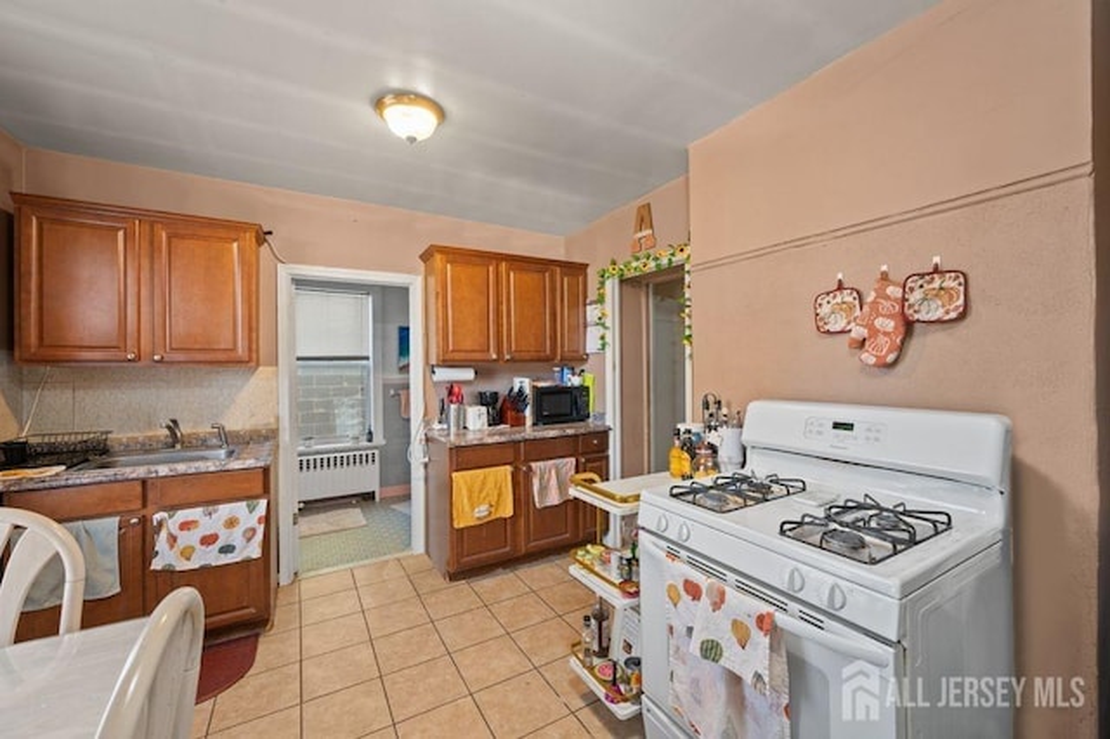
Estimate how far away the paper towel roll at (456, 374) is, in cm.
335.2
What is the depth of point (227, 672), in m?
2.150
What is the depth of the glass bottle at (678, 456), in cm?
199.2
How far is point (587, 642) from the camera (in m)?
1.951
